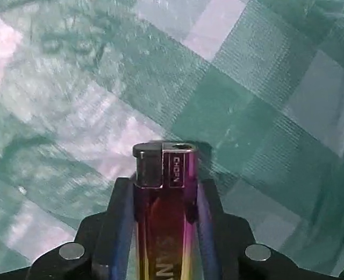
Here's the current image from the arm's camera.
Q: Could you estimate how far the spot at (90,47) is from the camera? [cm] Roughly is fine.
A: approx. 12 cm
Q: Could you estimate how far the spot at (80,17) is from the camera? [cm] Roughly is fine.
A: approx. 12 cm
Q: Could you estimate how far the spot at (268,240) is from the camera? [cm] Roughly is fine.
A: approx. 14 cm
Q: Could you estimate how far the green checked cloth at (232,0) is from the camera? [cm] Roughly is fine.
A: approx. 12 cm
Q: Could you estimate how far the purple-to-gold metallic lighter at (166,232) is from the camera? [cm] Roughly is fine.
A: approx. 12 cm
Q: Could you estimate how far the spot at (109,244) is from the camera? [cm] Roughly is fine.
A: approx. 8 cm
